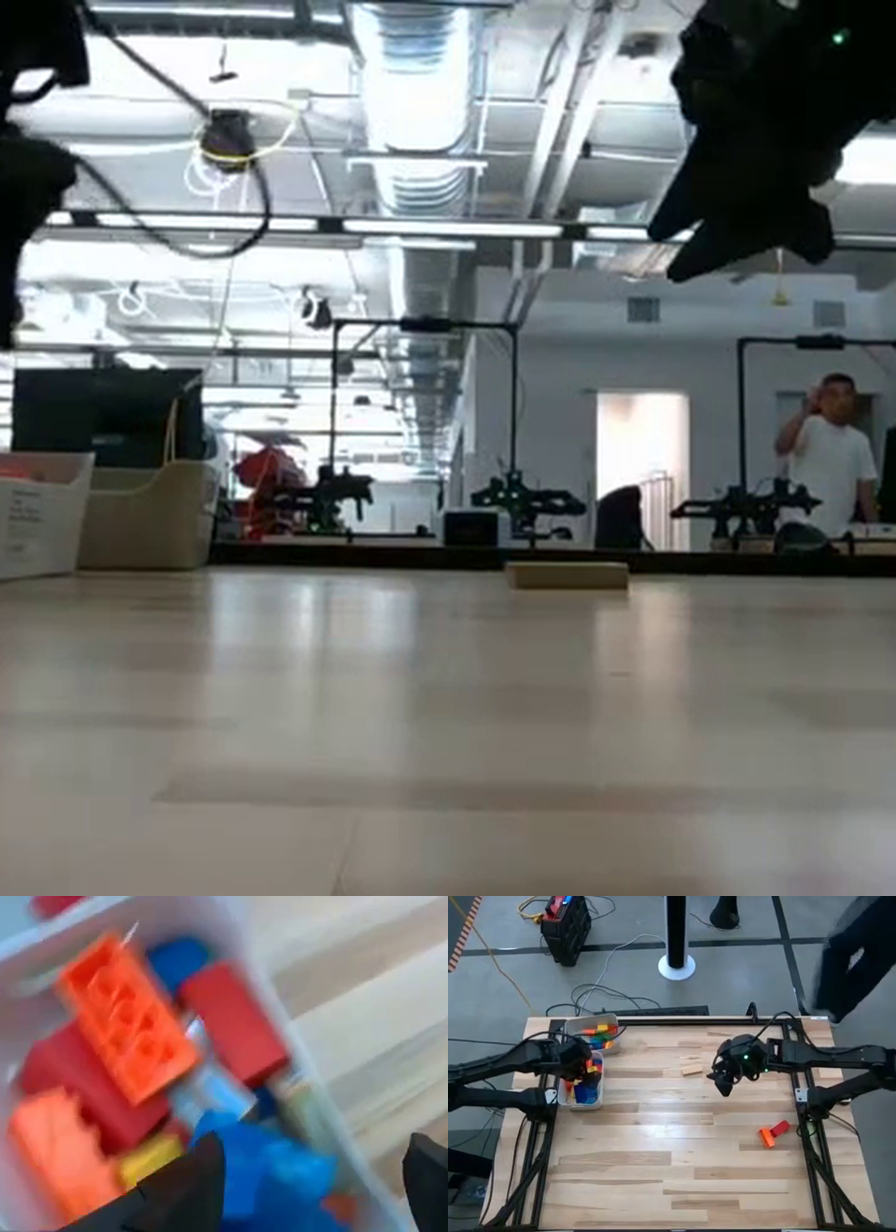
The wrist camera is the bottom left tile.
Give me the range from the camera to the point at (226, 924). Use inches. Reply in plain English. It's about 7.1 inches away.
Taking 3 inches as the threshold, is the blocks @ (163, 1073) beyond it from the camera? yes
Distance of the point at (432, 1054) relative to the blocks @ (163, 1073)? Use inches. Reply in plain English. Approximately 6.7 inches.
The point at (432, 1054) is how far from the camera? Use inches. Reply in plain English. Roughly 9.3 inches.
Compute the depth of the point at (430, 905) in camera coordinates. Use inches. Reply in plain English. 9.5 inches or so.
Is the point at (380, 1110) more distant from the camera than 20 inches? no
